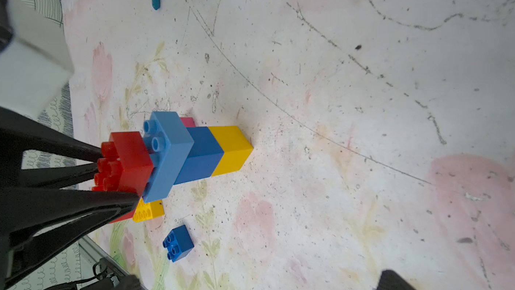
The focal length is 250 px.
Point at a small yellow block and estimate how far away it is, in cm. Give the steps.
Location: (236, 146)
Edges: (230, 126), (232, 171)
Size in pixels = √((232 - 230)² + (171 - 126)²) = 45 px
Physical size ≈ 4.1 cm
Distance from the camera = focal length × physical size / size in pixels = 250 × 4.1 / 45 = 22.8 cm
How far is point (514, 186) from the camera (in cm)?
12.8
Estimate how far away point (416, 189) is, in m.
0.156
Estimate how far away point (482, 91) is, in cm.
13.3
